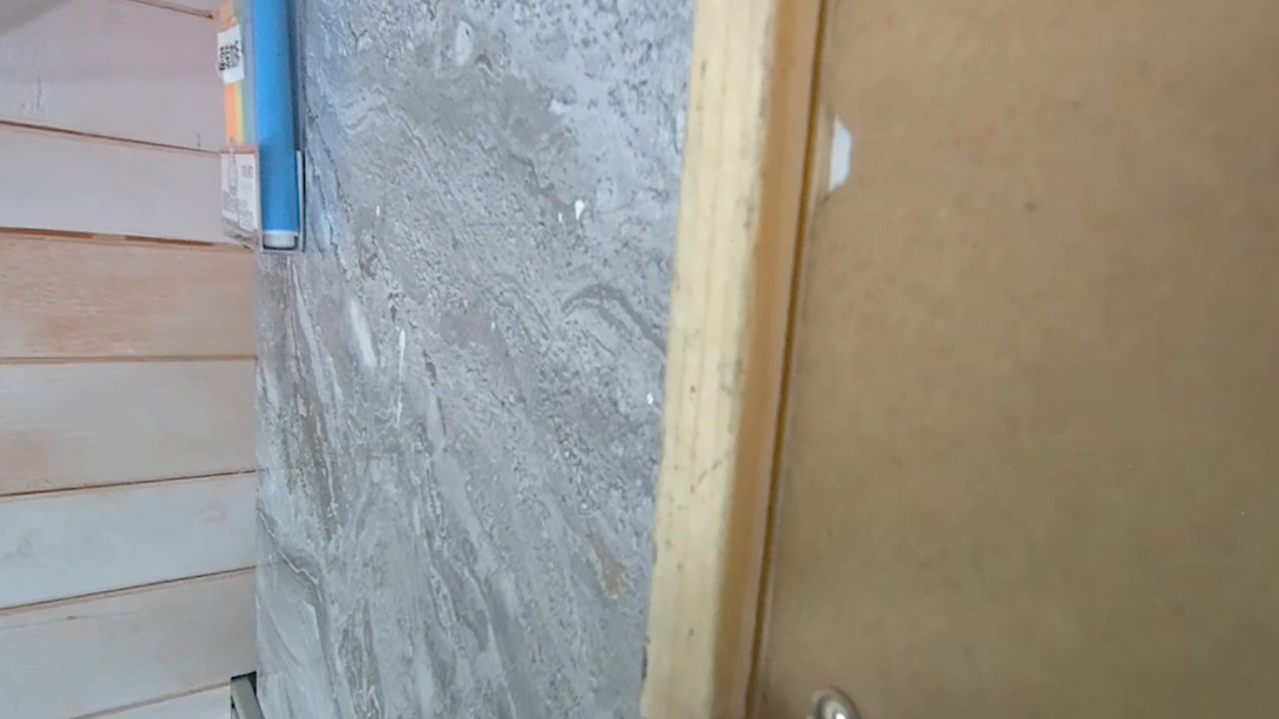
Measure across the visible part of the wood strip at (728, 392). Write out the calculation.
Actual span ≈ 1.4 cm
Opposite edges: (666, 386), (781, 397)
Span in the image = √((781 - 666)² + (397 - 386)²) = 116 px
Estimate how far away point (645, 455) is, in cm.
14.3
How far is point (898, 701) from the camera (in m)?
0.08
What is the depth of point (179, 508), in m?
0.49
